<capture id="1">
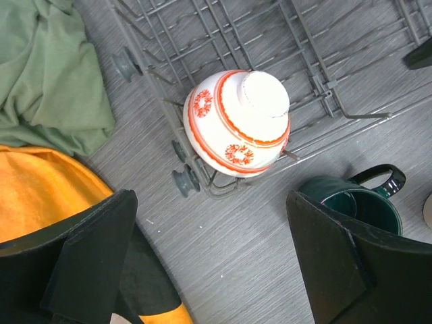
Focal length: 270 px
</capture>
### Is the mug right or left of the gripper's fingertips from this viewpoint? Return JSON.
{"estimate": "right"}

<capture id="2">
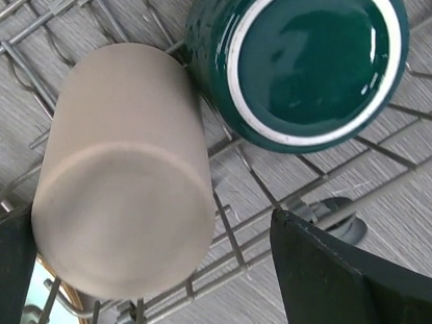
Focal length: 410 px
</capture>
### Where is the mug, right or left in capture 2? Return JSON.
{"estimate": "right"}

